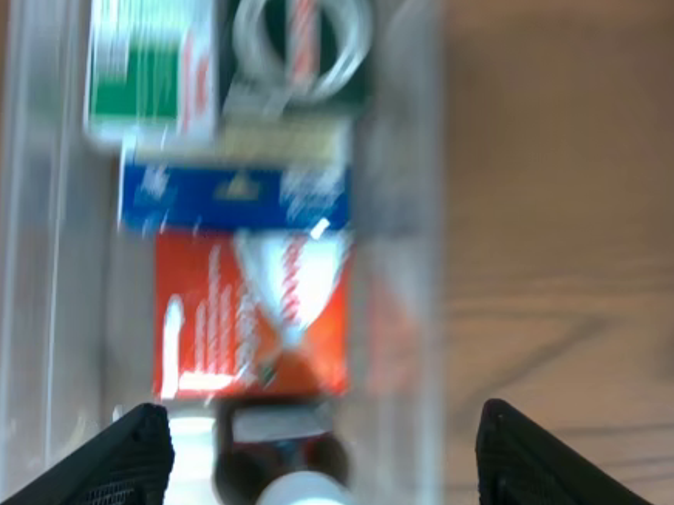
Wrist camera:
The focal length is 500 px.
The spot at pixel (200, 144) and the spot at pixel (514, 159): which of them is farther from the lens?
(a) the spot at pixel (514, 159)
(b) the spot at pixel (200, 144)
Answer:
(a) the spot at pixel (514, 159)
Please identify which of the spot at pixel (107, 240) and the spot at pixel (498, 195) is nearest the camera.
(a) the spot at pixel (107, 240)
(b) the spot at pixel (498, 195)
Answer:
(a) the spot at pixel (107, 240)
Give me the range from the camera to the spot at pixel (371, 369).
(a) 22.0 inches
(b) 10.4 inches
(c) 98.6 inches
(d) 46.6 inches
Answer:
(b) 10.4 inches
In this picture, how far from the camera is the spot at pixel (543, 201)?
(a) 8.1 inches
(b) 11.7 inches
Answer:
(b) 11.7 inches
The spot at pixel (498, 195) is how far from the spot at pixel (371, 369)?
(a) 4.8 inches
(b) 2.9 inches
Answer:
(a) 4.8 inches
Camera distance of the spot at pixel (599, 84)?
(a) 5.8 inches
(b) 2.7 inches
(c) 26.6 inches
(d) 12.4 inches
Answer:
(d) 12.4 inches
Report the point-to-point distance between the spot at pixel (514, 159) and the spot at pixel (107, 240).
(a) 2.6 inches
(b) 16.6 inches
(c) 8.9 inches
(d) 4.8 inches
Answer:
(c) 8.9 inches
